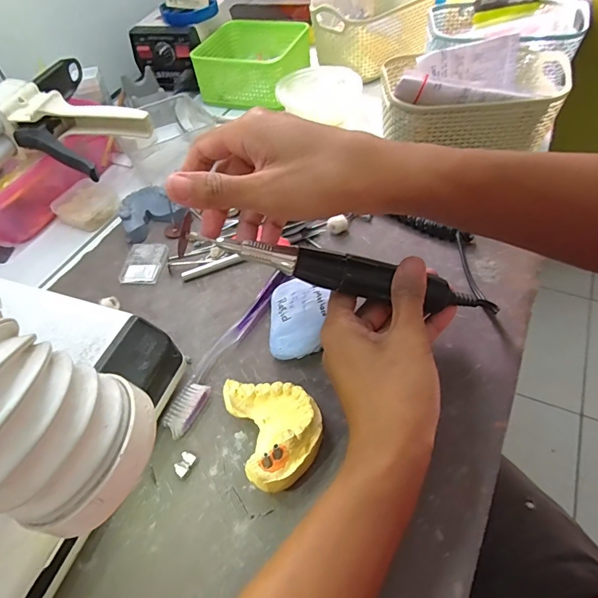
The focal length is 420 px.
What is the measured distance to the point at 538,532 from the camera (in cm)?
51.8

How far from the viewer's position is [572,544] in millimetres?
509

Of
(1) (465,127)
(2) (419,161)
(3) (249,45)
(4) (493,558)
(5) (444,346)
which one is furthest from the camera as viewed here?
(3) (249,45)

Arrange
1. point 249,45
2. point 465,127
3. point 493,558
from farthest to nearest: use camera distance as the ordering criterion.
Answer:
point 249,45 > point 493,558 > point 465,127

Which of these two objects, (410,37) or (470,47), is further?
(410,37)

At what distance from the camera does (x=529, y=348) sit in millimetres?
1156

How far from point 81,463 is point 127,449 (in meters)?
0.017

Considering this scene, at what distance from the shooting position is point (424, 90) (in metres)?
0.375

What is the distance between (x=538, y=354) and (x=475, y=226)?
105.7cm

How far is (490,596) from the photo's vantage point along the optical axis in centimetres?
45.4

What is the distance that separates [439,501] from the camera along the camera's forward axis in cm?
25.1

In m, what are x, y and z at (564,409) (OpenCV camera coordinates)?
(0.702, 0.292, 1.110)

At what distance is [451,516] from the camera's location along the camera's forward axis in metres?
0.246

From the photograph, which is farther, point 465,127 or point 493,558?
point 493,558

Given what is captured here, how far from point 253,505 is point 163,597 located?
0.066 meters

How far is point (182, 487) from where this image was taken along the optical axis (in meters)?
0.270

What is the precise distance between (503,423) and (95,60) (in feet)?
2.378

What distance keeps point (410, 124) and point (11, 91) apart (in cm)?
38.7

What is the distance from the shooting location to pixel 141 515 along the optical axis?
0.260 m

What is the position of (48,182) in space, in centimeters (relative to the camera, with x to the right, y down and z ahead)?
(-27.3, -12.6, 45.7)

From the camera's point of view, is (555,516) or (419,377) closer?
(419,377)

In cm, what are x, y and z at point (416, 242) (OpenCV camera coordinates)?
(10.9, -5.2, 38.8)

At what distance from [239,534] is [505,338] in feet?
0.762
